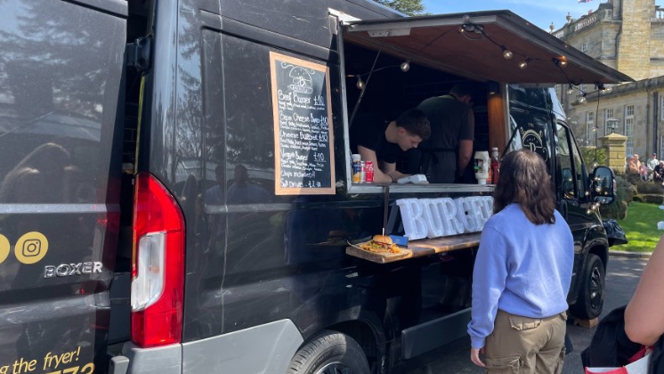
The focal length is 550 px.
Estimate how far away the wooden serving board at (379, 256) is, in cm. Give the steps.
Edge pixels: (345, 252), (412, 256)
True size ≈ 34.5 cm
Size in the image = √((412 − 345)² + (256 − 252)²) = 67 px
Distance = focal length × true size ÷ size in the image = 550 × 34.5 ÷ 67 = 283.2 cm
